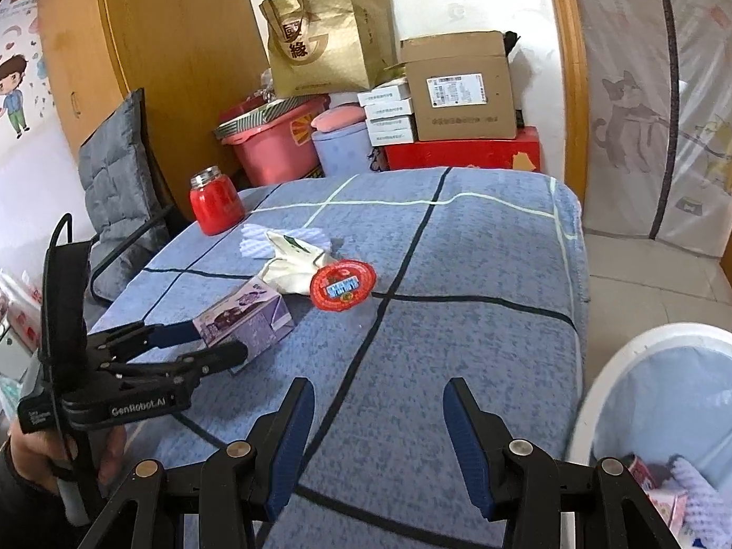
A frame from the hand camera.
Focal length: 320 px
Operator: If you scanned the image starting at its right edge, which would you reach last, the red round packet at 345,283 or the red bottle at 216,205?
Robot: the red bottle
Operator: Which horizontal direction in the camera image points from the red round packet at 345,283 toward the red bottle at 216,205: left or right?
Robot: left
